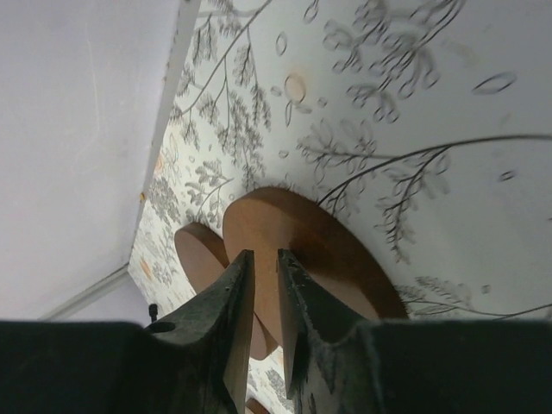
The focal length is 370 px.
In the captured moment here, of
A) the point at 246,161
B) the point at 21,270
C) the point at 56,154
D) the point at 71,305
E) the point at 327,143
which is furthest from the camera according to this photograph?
the point at 71,305

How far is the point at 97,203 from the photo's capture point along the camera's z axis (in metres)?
0.342

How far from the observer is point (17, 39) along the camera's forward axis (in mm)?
135

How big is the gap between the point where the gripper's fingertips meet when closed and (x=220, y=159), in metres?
0.059

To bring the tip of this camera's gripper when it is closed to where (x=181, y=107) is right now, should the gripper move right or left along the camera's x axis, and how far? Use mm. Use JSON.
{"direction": "left", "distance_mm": 44}

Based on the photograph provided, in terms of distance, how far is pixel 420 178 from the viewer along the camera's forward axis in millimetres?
97

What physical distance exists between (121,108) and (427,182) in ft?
0.621

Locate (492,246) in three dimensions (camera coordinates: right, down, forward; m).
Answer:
(0.052, 0.009, 0.090)

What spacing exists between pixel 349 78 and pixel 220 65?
0.063 m

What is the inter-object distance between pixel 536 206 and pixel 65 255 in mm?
472

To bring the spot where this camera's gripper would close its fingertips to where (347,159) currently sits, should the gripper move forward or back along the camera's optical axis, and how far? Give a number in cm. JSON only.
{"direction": "back", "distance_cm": 3.5}

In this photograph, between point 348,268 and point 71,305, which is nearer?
point 348,268

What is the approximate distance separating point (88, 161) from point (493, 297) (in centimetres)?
25.3

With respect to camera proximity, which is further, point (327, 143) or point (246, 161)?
point (246, 161)

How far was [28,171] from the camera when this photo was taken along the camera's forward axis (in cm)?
21.9

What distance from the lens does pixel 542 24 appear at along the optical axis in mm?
63

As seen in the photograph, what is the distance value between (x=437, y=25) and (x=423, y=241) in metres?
0.057

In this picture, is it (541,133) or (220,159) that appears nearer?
(541,133)

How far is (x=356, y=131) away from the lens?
106mm

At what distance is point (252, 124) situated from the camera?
0.478 ft

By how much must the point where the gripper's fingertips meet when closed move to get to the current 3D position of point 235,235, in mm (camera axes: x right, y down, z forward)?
(-16, -6, 31)

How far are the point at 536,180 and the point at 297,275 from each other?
0.062 metres

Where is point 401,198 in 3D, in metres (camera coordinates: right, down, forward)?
(0.035, -0.002, 0.105)

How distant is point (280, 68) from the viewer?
0.118m

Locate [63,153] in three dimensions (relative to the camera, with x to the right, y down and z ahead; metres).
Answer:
(-0.131, -0.033, 0.225)

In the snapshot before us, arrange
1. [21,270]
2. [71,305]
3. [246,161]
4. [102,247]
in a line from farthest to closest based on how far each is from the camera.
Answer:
[71,305]
[102,247]
[21,270]
[246,161]

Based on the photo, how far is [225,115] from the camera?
158 mm
